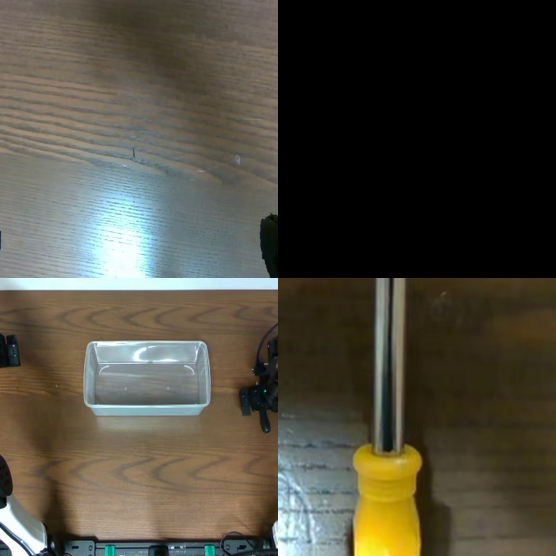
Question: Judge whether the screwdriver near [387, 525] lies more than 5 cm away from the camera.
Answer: Yes.

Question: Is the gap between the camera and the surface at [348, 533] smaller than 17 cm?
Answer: Yes.

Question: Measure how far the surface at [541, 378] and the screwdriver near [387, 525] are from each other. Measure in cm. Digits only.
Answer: 3.5

